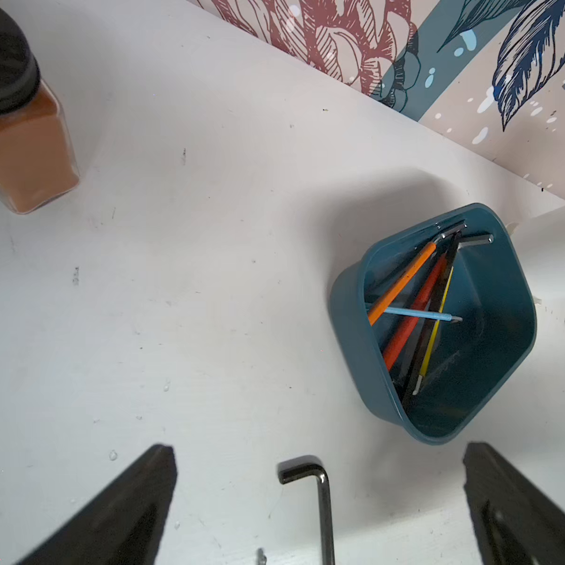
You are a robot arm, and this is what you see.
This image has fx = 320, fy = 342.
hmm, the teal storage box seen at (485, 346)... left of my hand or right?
To line up with the teal storage box seen at (485, 346), the gripper must shift right.

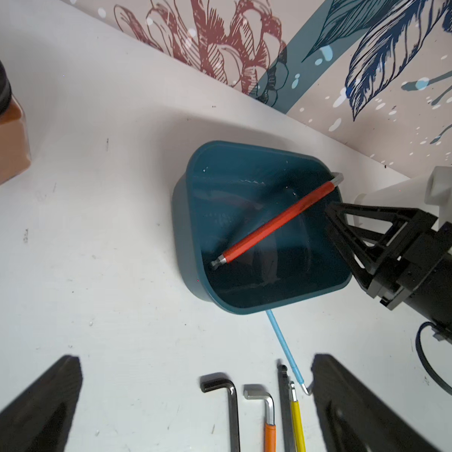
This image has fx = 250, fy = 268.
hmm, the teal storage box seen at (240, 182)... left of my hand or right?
To line up with the teal storage box seen at (240, 182), the gripper must shift right.

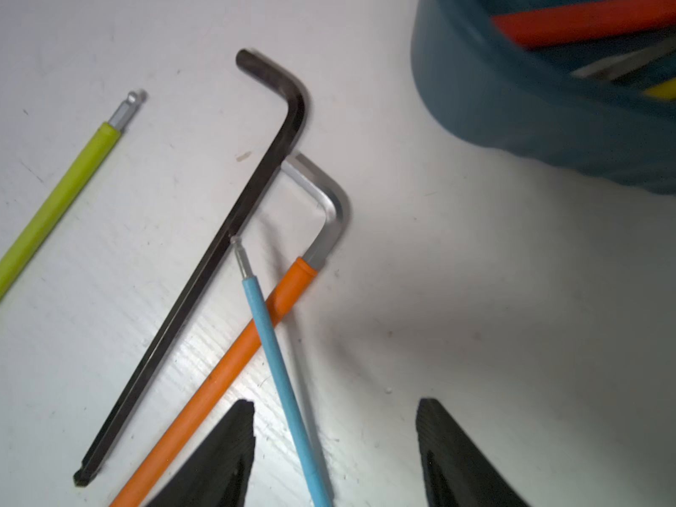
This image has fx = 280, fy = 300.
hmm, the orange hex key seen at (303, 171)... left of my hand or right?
To line up with the orange hex key seen at (303, 171), the gripper must shift left.

